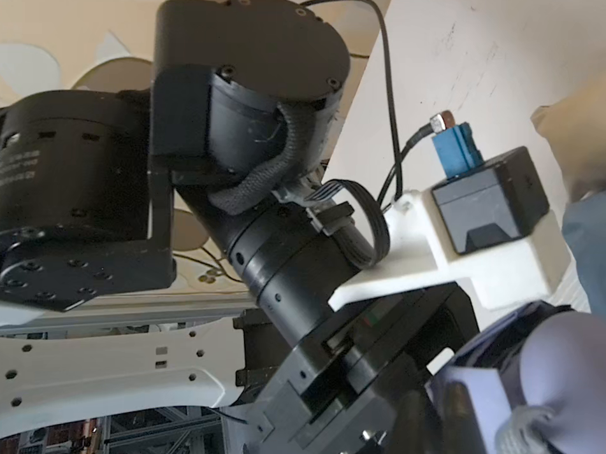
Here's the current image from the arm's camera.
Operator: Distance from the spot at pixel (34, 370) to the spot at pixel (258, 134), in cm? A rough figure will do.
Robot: Roughly 30 cm
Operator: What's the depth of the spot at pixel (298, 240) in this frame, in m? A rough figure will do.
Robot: Roughly 0.21 m
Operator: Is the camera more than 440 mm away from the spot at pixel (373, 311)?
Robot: No
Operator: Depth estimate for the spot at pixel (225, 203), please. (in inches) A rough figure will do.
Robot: Roughly 9 in
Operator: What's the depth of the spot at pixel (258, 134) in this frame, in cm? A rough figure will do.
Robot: Roughly 18 cm
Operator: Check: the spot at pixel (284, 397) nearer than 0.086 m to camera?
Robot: No
